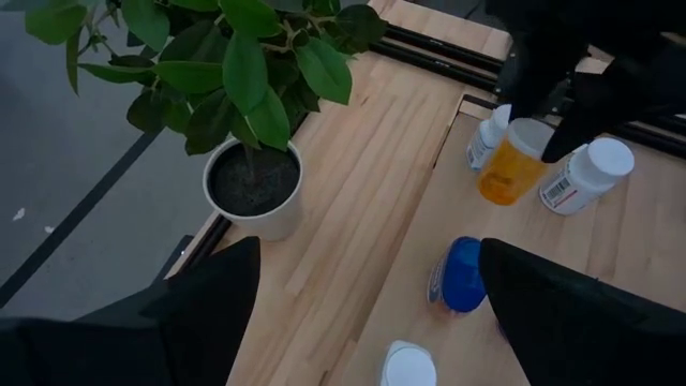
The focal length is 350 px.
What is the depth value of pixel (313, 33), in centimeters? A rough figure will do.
about 22 cm
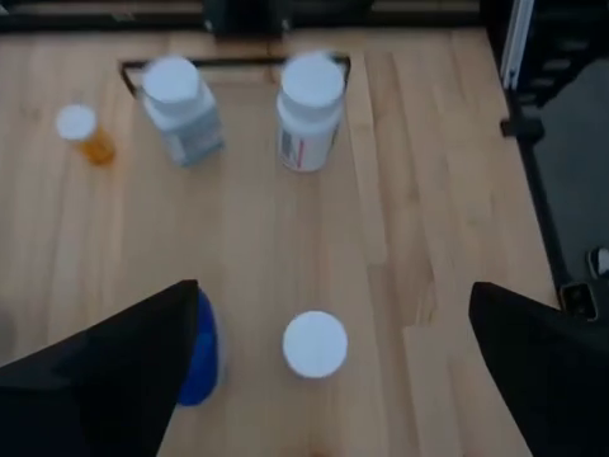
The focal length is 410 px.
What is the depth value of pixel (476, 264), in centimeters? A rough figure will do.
about 50 cm
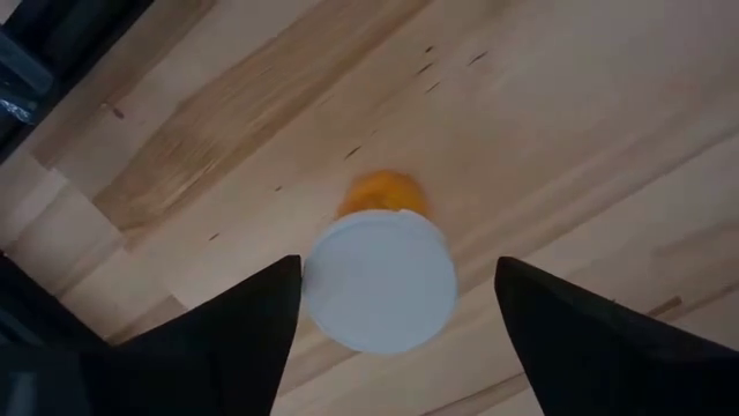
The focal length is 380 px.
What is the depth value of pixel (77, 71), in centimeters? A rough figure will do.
about 15 cm
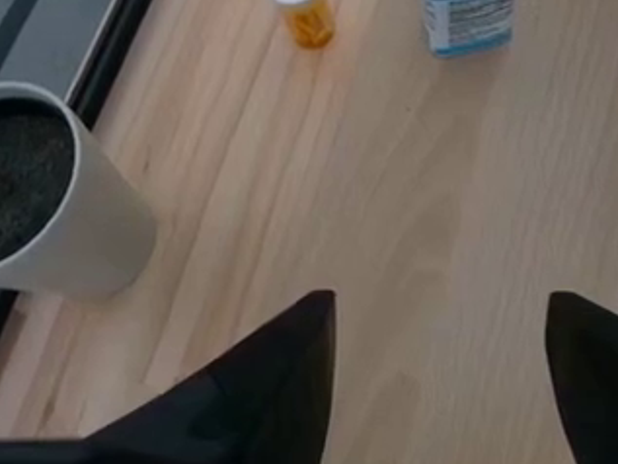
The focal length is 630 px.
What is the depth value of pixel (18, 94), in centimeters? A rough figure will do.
about 44 cm
